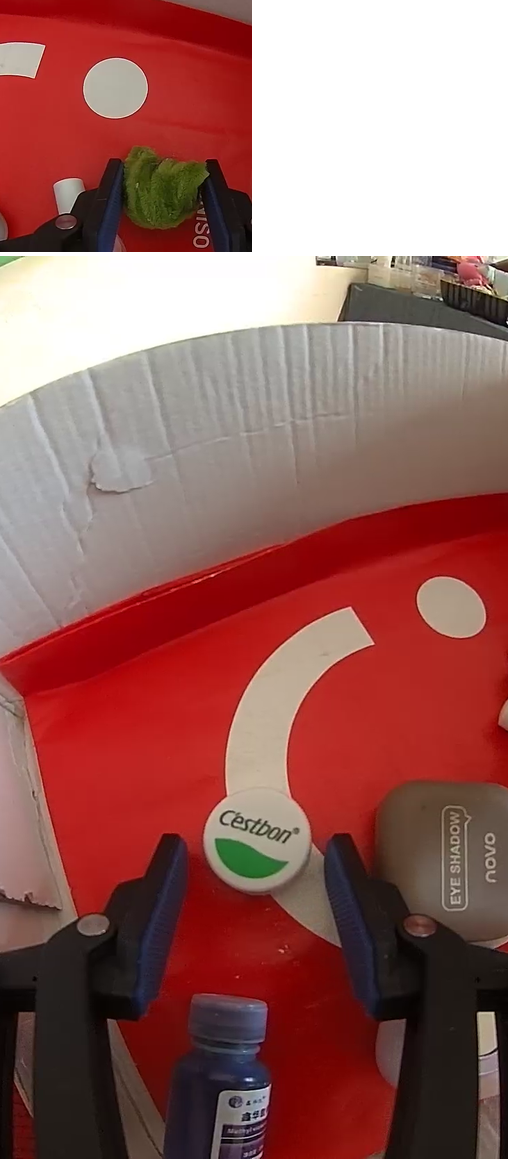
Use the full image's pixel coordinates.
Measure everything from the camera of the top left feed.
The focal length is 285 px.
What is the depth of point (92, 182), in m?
0.119
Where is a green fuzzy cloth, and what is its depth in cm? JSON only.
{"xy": [161, 194], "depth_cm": 9.8}
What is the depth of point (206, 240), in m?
0.115
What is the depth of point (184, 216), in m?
0.100
